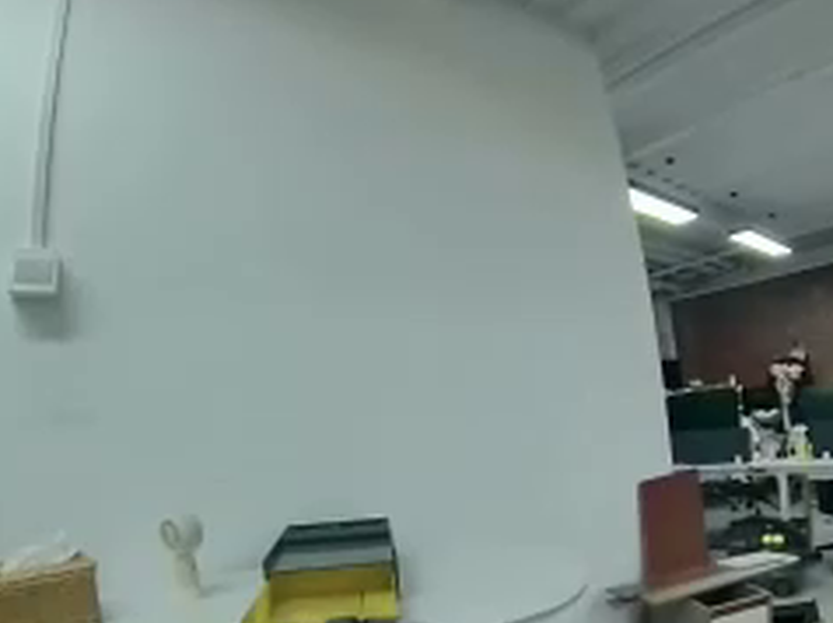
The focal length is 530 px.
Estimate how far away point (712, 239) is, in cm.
428.7
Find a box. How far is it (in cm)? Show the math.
Pixel: (330, 572)
Edge pixels: (263, 578), (395, 566)
Size in pixels = sqrt((395 - 263)**2 + (578 - 566)**2) = 133 px
Physical size ~ 20.6 cm
Depth = focal length * physical size / size in pixels = 530 * 20.6 / 133 = 82.1 cm
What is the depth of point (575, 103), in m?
1.886
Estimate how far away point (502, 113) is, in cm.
163.3
